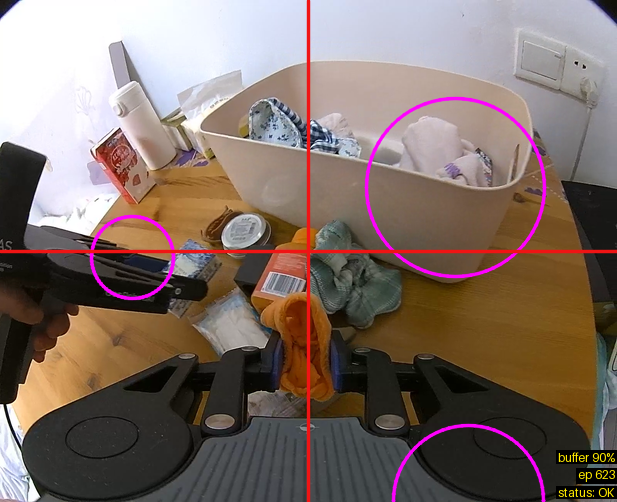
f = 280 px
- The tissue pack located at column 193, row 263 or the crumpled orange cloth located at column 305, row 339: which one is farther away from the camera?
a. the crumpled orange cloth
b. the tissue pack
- b.
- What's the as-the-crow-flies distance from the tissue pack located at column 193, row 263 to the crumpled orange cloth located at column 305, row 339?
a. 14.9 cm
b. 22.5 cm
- a.
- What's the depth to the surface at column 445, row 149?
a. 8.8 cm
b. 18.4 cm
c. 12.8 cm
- b.
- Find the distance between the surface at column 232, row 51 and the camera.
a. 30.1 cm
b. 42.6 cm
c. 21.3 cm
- b.
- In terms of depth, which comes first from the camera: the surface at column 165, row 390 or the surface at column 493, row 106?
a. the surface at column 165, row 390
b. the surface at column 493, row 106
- a.
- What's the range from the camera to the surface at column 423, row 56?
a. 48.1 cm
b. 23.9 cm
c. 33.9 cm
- c.
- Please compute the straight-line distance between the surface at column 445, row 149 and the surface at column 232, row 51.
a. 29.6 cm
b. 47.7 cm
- b.
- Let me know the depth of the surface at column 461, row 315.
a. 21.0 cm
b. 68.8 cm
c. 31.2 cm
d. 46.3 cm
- a.
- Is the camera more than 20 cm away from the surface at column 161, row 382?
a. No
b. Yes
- a.
